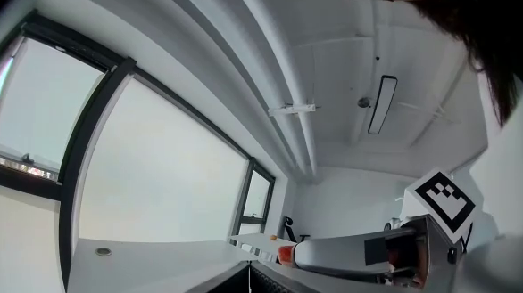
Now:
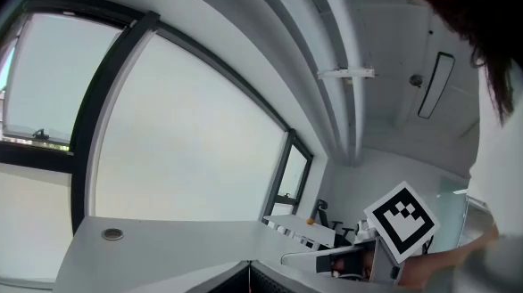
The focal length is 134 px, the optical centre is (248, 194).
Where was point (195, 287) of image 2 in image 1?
on the gripper
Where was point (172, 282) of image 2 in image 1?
on the gripper
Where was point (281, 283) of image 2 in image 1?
on the gripper
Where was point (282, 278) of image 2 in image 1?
on the gripper
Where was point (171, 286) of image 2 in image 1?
on the gripper
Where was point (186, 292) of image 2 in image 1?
on the gripper
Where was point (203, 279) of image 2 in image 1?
on the gripper
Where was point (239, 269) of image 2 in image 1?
on the gripper
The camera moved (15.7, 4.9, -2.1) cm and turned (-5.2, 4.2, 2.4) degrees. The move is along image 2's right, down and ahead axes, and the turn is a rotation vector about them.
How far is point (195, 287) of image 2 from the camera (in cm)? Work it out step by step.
Same point in image 1: it moves with the camera, so can't triangulate
Estimated depth ≈ 6.5 cm
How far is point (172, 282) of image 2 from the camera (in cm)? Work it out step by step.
Same point in image 1: it moves with the camera, so can't triangulate
Estimated depth ≈ 6.7 cm
